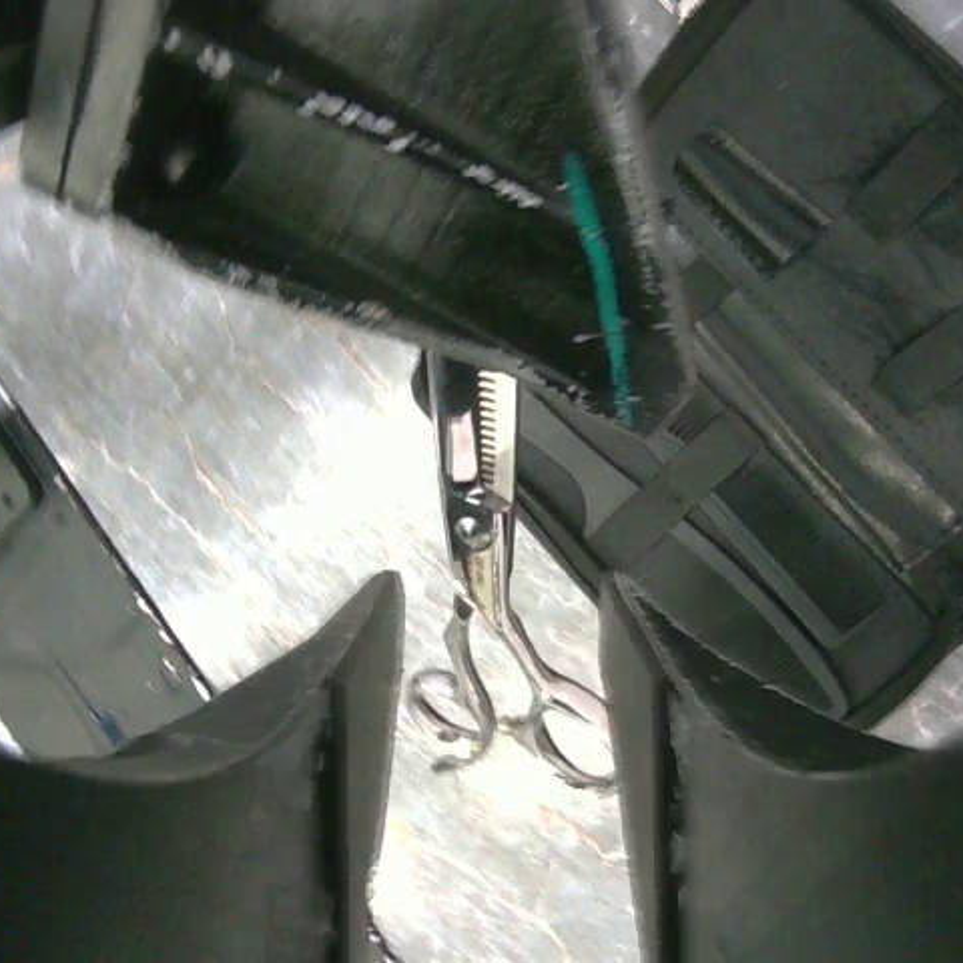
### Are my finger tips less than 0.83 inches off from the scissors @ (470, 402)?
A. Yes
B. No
B. No

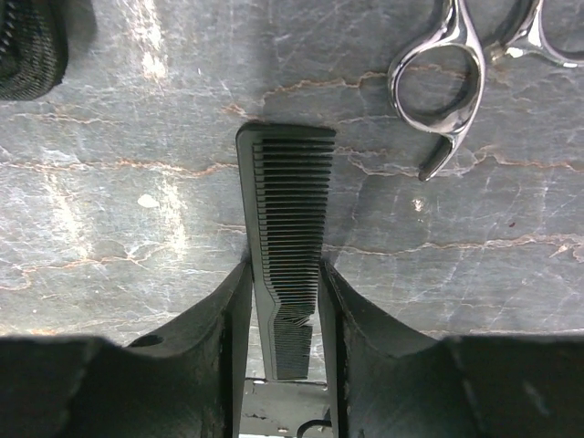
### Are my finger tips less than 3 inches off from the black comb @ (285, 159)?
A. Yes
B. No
A. Yes

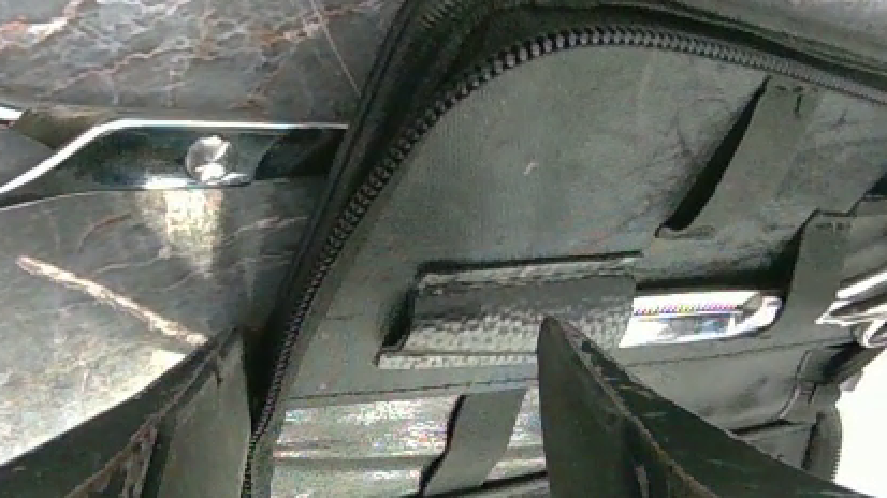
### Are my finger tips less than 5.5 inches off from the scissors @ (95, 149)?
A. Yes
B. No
A. Yes

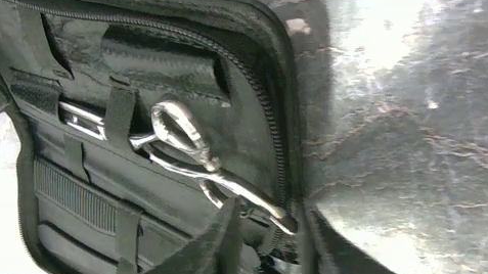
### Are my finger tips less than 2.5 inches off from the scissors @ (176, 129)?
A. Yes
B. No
A. Yes

